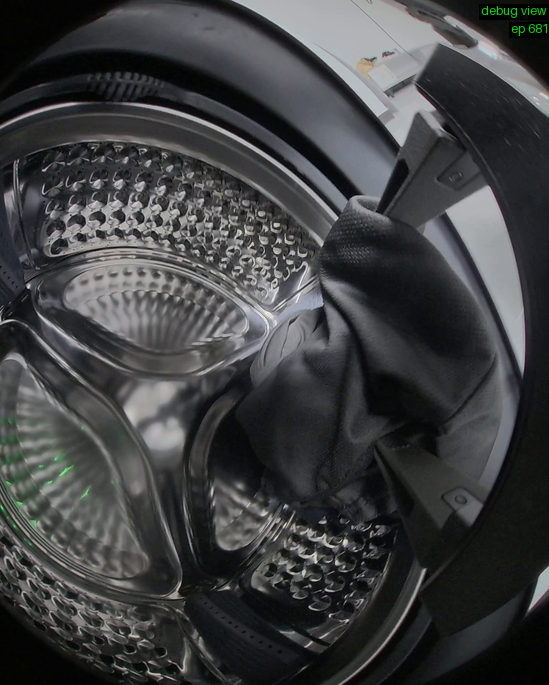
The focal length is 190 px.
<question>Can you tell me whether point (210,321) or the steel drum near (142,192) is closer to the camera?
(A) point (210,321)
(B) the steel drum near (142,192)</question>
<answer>(B)</answer>
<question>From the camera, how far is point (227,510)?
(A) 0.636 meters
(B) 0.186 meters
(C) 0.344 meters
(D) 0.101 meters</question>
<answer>(B)</answer>
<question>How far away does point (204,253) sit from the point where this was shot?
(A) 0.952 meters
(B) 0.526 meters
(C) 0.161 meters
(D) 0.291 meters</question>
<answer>(D)</answer>
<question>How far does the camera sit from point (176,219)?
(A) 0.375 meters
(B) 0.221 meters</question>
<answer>(B)</answer>
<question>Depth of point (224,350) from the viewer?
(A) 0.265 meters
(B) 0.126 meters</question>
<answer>(A)</answer>
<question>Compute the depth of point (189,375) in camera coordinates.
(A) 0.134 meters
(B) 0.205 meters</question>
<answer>(B)</answer>
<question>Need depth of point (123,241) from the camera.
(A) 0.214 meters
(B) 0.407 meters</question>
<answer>(A)</answer>
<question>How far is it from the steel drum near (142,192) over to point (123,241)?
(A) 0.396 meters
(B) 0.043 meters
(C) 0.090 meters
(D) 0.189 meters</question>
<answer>(C)</answer>
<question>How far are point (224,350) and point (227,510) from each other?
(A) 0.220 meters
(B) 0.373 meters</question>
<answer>(A)</answer>
